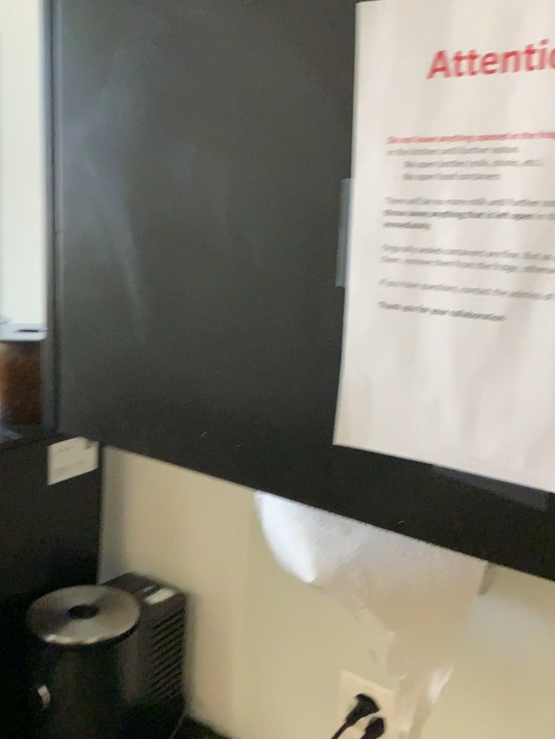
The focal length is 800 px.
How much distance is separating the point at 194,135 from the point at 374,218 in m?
0.17

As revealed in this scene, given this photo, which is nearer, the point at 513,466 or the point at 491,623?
the point at 513,466

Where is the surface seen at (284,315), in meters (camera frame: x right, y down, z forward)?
(0.01, -0.04, 0.60)

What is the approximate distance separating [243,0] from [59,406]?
0.39 m

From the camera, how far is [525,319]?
49 cm

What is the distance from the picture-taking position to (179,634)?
1.15 meters

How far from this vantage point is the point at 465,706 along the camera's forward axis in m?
0.95

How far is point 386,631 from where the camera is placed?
90cm

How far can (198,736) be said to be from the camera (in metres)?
1.13

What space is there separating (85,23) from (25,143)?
0.65 metres

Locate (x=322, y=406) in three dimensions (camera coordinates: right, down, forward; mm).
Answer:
(33, 26, 589)

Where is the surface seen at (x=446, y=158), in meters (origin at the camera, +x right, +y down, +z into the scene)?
(0.11, -0.13, 0.50)

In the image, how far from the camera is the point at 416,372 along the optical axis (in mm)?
534

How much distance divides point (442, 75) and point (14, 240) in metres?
0.96

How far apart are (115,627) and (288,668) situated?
0.83 ft

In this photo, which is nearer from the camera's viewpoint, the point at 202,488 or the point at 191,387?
the point at 191,387

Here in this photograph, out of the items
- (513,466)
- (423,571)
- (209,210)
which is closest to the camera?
(513,466)

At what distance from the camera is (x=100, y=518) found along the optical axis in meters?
1.23

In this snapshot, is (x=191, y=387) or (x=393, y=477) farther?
(x=191, y=387)

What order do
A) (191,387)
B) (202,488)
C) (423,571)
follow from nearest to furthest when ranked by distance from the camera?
(191,387), (423,571), (202,488)

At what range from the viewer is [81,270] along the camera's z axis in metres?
0.71

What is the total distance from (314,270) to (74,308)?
10.0 inches

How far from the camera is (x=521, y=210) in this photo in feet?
1.57
